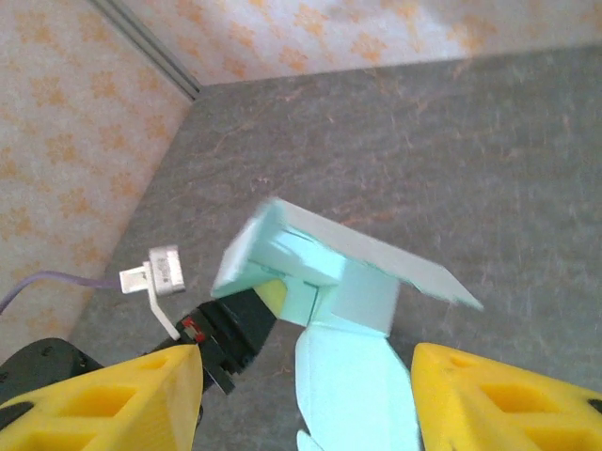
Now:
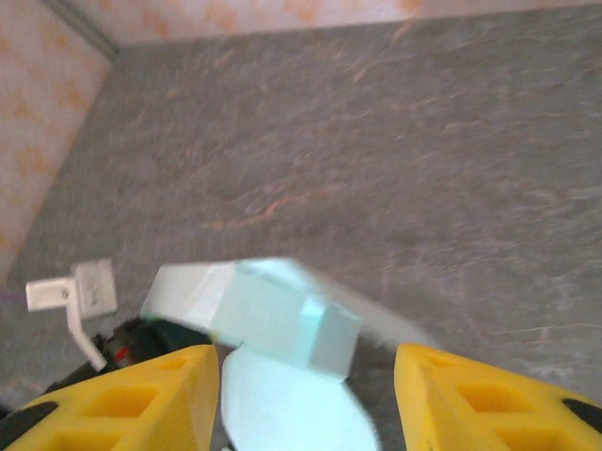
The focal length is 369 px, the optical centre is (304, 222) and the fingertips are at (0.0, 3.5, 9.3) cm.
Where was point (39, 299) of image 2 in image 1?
[129, 284]
